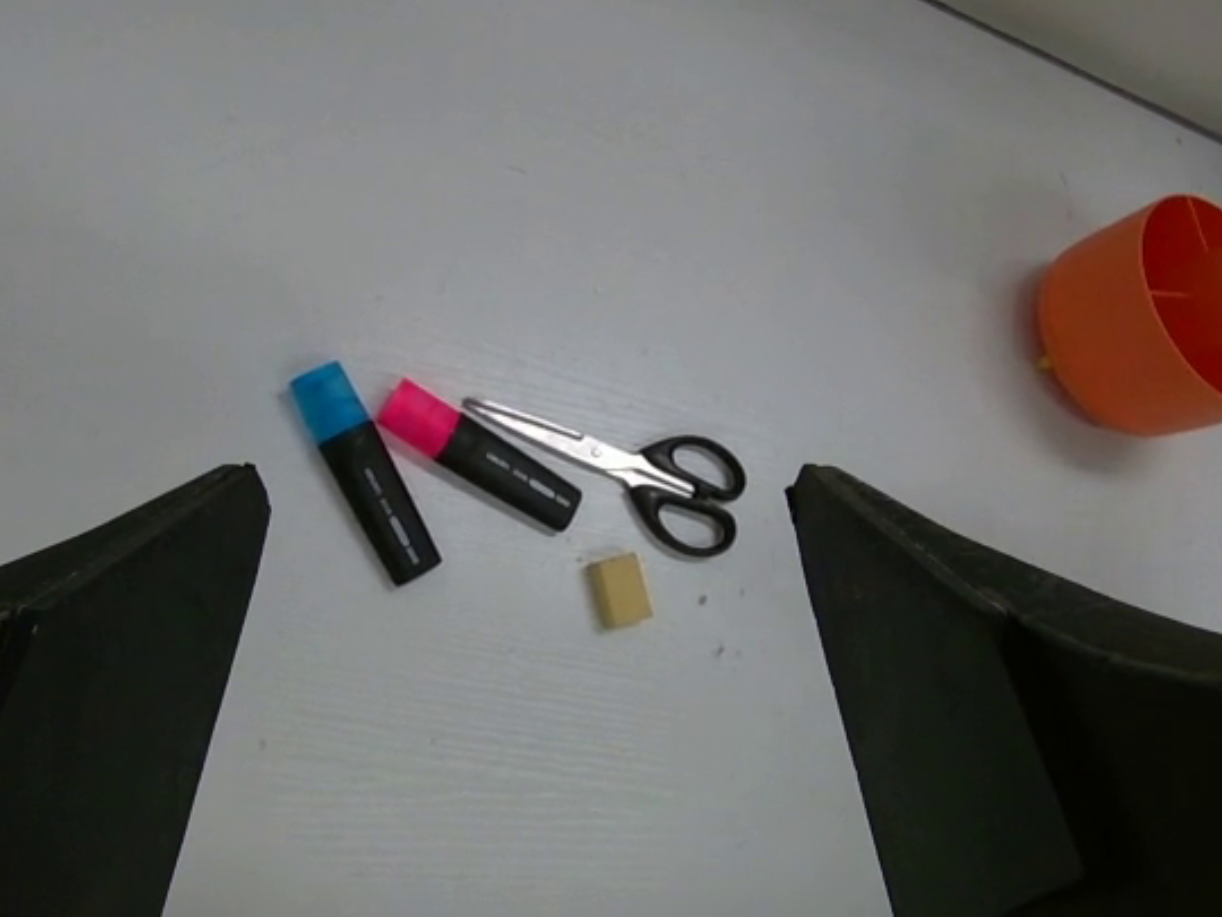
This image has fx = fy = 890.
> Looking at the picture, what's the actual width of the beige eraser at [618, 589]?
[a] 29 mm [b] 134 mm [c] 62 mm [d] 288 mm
[a]
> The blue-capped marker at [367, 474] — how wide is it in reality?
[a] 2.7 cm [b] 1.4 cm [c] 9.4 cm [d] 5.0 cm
[a]
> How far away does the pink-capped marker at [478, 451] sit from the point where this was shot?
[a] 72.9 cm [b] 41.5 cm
[b]
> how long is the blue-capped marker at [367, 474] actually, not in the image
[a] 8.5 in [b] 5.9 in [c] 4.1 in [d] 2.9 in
[c]
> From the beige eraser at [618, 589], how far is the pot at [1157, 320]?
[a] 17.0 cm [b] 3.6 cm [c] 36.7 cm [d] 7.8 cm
[c]
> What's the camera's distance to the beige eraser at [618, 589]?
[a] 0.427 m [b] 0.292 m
[a]
